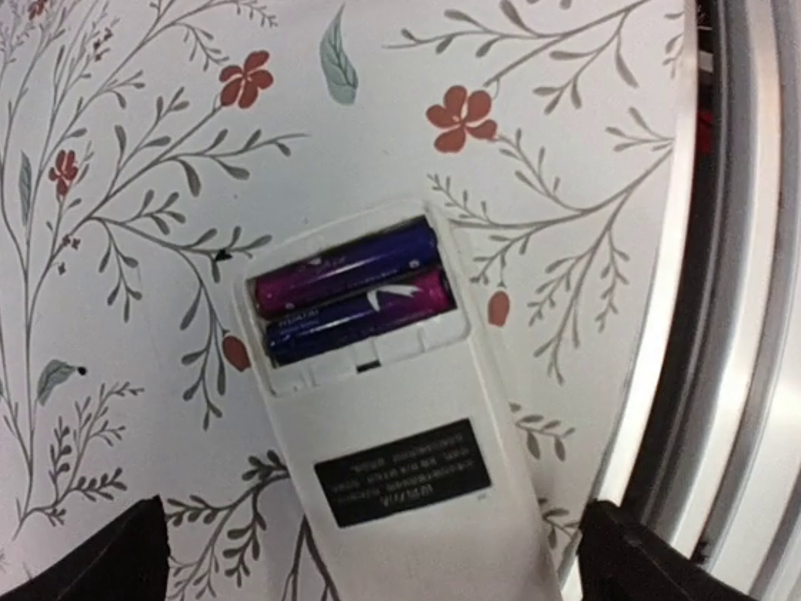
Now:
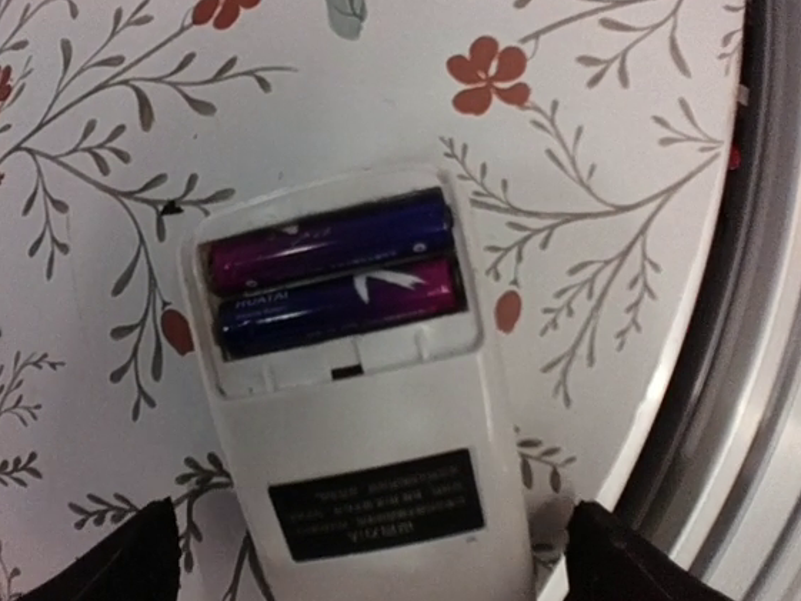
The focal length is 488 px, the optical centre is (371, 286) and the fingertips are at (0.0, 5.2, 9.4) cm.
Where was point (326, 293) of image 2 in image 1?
[347, 307]
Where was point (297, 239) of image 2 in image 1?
[321, 268]
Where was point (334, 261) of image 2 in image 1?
[351, 282]
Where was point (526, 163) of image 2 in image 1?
[500, 185]
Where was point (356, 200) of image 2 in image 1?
[362, 233]
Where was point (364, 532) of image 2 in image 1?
[394, 497]
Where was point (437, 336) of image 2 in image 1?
[435, 330]
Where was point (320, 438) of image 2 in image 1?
[351, 421]
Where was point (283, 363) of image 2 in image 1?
[318, 364]
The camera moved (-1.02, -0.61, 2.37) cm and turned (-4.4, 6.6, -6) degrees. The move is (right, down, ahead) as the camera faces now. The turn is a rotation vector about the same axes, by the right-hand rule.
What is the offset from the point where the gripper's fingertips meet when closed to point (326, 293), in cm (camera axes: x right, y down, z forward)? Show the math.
Same point in image 1: (347, 307)
Lens distortion: small
Corrected for the turn = (347, 307) rotated by (4.4, -6.6, 6) degrees = (290, 264)
Disparity in x = 290 - 326 = -36 px
Pixels from centre = 290 - 371 = -81 px
Depth = (focal length * move right - pixels from centre * move ahead) / disparity = (488 * (-1.02) - (-81) * 2.37) / (-36) = (-497.76 - (-191.97)) / (-36) = -305.79 / (-36) = 8.5 cm
Right of the camera = (x - centre x) * depth / focal length = (326 - 371) * 8.5 / 488 = -0.8 cm
Down from the camera = (y - centre y) * depth / focal length = (293 - 286) * 8.5 / 488 = 0.1 cm
From the fingertips = (right, down, depth) - fingertips = (-0.8, 0.1, 8.5) - (0.0, 5.2, 9.4) = (-0.8, -5.1, -0.9) cm
Between the fingers? no
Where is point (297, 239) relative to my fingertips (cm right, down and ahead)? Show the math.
Same point in image 1: (321, 268)
Lens distortion: small
Corrected for the turn = (321, 268) rotated by (4.4, -6.6, 6) degrees = (267, 221)
Disparity in x = 267 - 297 = -30 px
Pixels from centre = 267 - 371 = -104 px
Depth = (focal length * move right - pixels from centre * move ahead) / disparity = (488 * (-1.02) - (-104) * 2.37) / (-30) = (-497.76 - (-246.48)) / (-30) = -251.28 / (-30) = 8.4 cm
Right of the camera = (x - centre x) * depth / focal length = (297 - 371) * 8.4 / 488 = -1.3 cm
Down from the camera = (y - centre y) * depth / focal length = (239 - 286) * 8.4 / 488 = -0.8 cm
From the fingertips = (right, down, depth) - fingertips = (-1.3, -0.8, 8.4) - (0.0, 5.2, 9.4) = (-1.3, -6.0, -1.0) cm
Between the fingers? no
